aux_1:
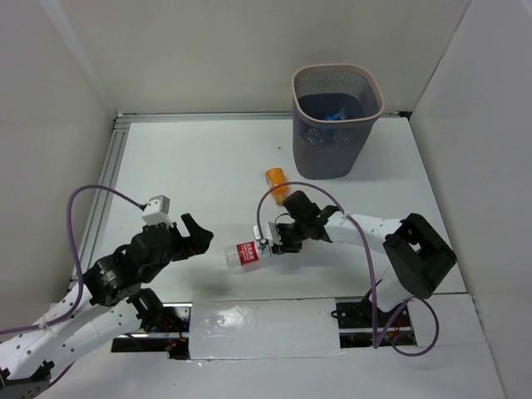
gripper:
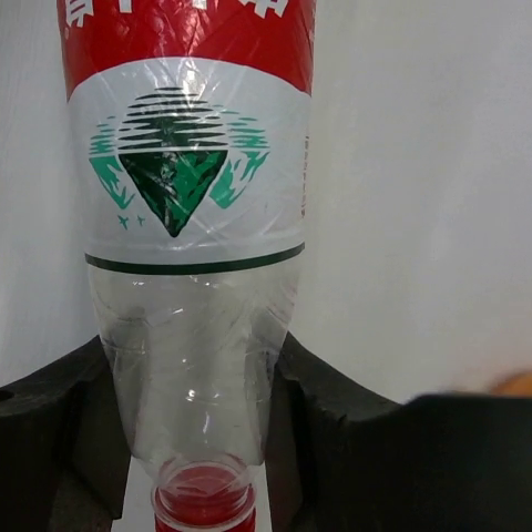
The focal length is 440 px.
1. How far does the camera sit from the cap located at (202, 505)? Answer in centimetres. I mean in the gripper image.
11.5 cm.
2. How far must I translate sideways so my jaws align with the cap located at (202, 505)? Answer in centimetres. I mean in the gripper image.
Right by 0.2 cm.
